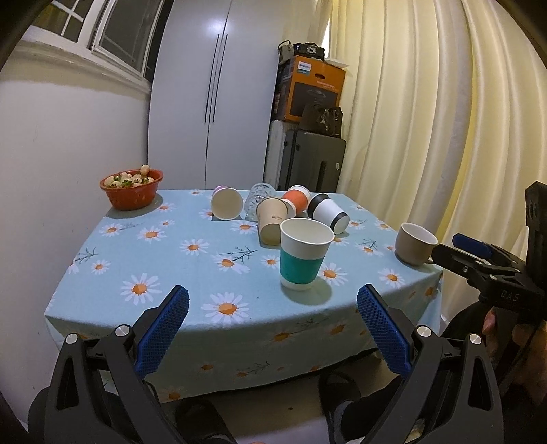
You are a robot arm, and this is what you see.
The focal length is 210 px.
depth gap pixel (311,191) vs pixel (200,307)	120.5 cm.
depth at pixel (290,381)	51.6 cm.
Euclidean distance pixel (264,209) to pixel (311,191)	108.9 cm.
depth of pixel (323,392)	46.6 cm.
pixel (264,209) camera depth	42.5 cm.
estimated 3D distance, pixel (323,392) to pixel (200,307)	49.4 cm.
